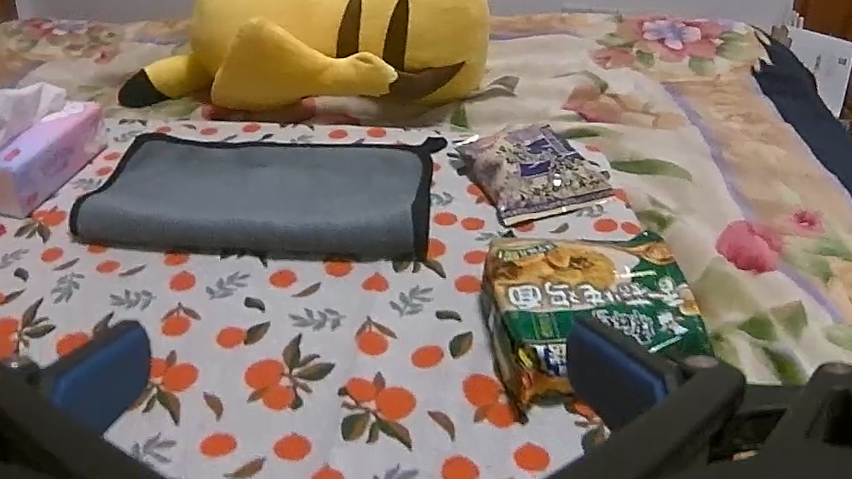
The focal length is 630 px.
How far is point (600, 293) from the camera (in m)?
0.385
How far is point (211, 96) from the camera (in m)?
0.842
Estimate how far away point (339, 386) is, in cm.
37.1
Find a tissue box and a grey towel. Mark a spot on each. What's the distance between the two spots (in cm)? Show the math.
Tissue box: pixel (10, 181), depth ≈ 52.1 cm
Grey towel: pixel (195, 196), depth ≈ 55.2 cm
Gap across the image ≈ 17.7 cm
Depth gap = 55.2 − 52.1 = 3.1 cm
Straight-line distance = √(gap across the image² + depth gap²) = √(17.7² + 3.1²) = 18.0 cm
